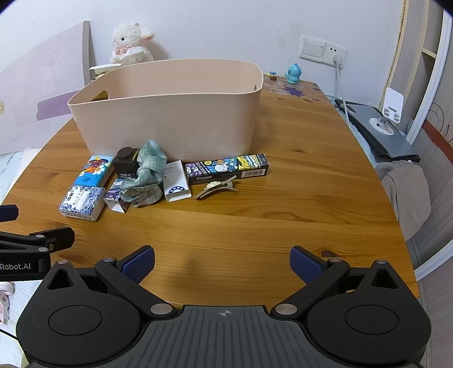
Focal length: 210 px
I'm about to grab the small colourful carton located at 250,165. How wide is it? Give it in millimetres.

28

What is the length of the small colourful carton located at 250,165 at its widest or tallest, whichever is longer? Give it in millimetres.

110

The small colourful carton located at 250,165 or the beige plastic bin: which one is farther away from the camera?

small colourful carton

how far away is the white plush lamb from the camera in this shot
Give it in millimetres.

477

